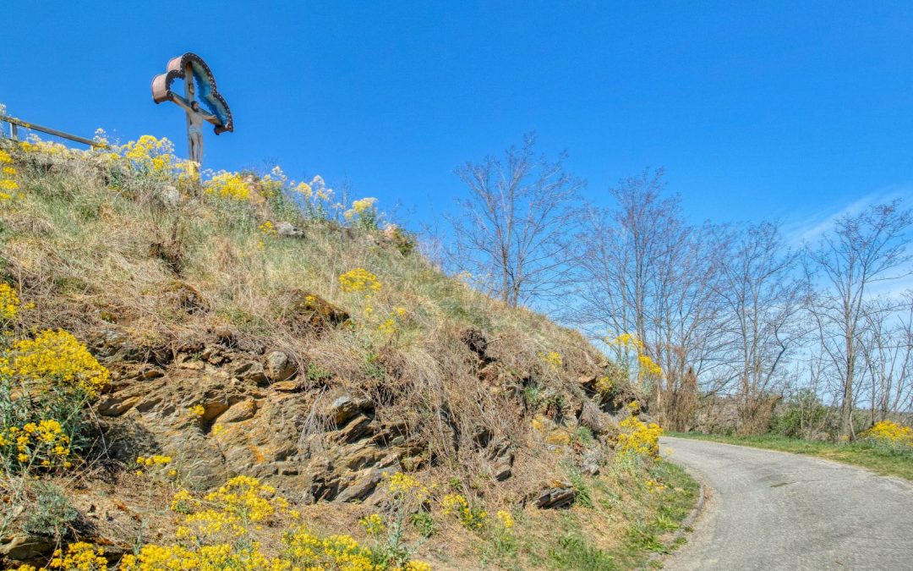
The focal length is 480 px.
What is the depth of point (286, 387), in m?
5.084
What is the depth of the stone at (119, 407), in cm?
408.0
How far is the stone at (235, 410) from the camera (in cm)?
463.7
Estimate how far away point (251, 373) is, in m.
4.969
